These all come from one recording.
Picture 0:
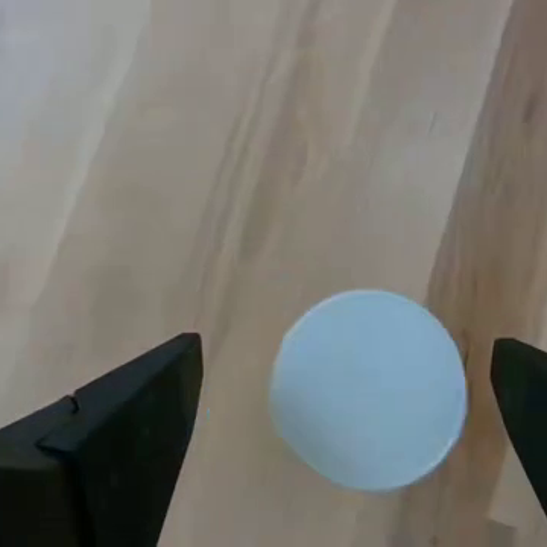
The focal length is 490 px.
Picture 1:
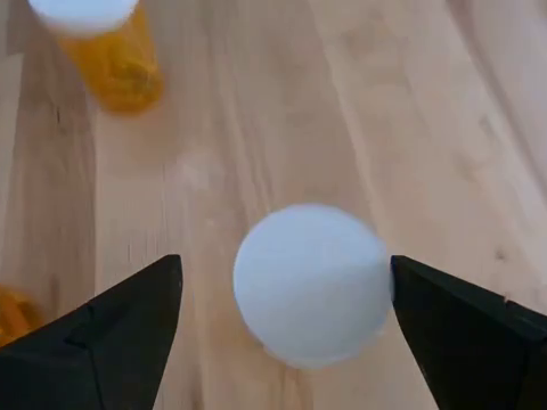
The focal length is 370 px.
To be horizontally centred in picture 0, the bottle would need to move left.
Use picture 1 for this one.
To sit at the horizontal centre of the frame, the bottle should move right.
